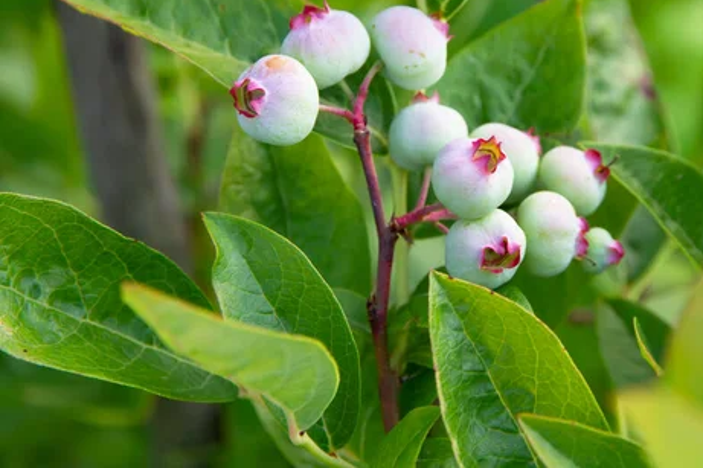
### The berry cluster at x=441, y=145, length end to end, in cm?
roughly 4.6 centimetres

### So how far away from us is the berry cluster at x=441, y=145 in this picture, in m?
roughly 0.179 metres

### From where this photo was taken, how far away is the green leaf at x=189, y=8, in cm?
roughly 18.8 centimetres

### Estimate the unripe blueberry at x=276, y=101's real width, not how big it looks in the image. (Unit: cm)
roughly 1.0 centimetres

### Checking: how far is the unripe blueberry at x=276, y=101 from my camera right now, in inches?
roughly 6.7 inches

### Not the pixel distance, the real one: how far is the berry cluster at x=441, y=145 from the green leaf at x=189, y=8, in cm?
roughly 3.6 centimetres

